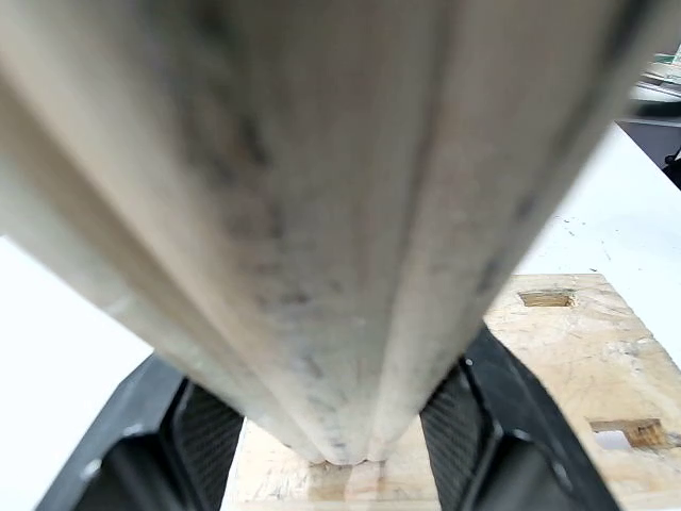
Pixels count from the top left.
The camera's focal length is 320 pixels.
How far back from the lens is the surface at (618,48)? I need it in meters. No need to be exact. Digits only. 0.03
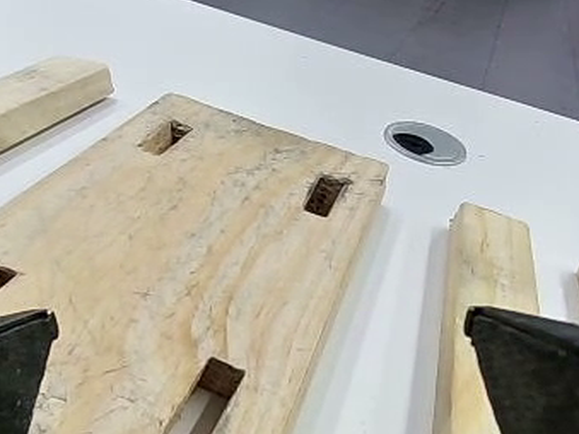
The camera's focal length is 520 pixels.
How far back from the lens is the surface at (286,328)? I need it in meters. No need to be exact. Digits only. 0.18
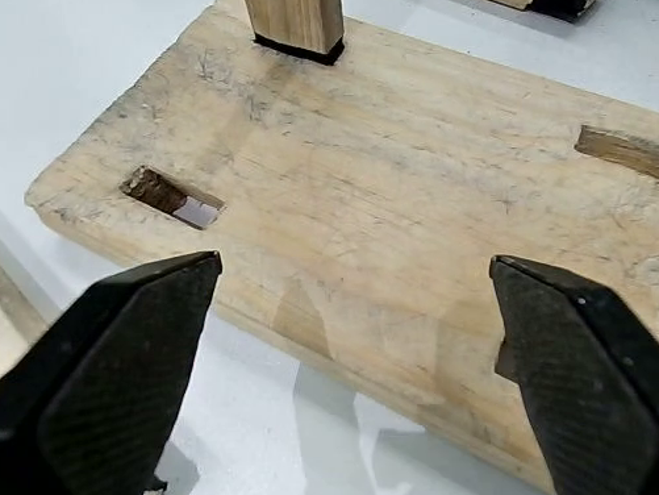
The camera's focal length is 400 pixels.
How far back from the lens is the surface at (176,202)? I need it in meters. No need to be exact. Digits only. 0.16
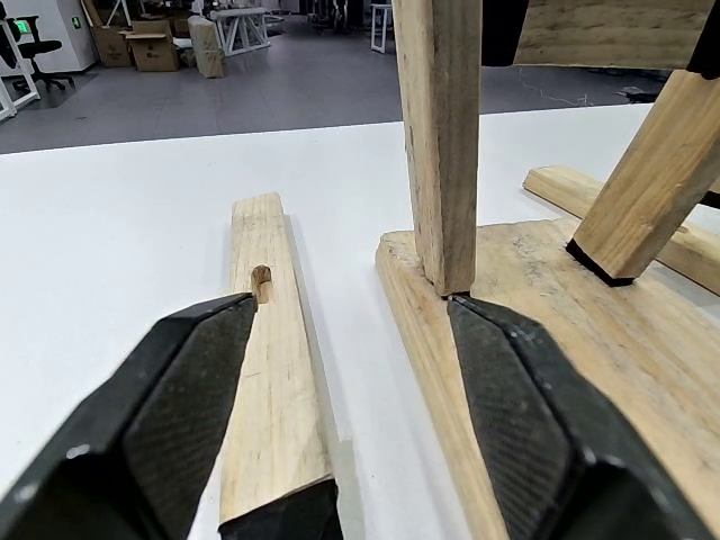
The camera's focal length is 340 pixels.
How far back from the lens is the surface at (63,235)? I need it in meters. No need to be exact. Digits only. 0.24
